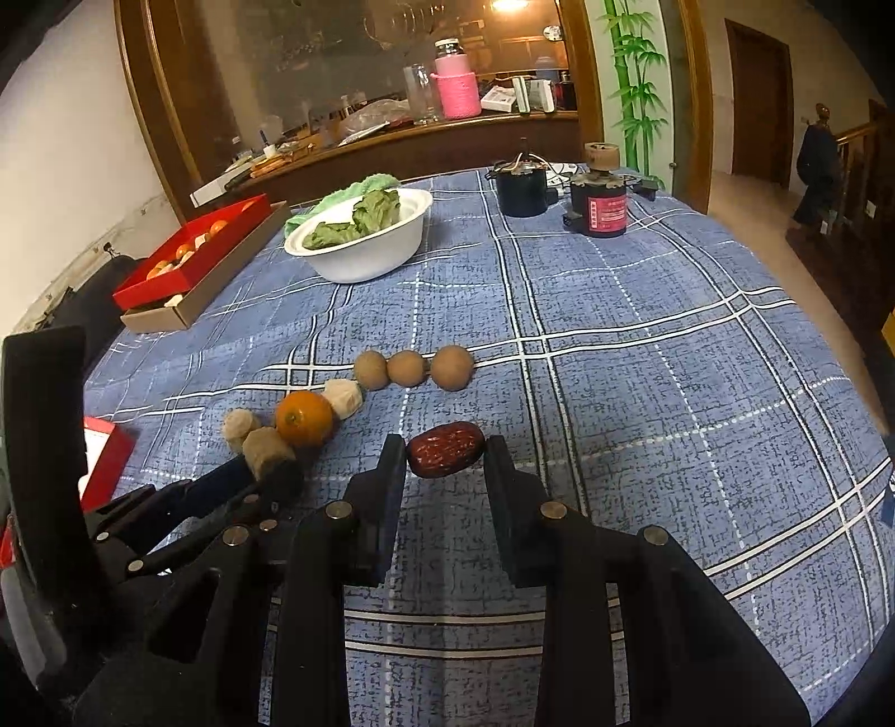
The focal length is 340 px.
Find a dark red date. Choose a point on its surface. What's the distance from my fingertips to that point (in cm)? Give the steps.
Where the fingertips would meet: at (445, 459), depth ≈ 12.9 cm
Dark red date: at (446, 458), depth ≈ 11.6 cm
Forward = object depth − fingertip depth = 11.6 − 12.9 = -1.3 cm
Right of the fingertips ≈ 0.0 cm
Down from the fingertips ≈ -0.4 cm
Distance = √(forward² + right² + down²) = √((-1.3)² + 0.0² + (-0.4)²) = 1.4 cm
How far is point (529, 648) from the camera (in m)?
0.094
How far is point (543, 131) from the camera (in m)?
0.548
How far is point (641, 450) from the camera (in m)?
0.141
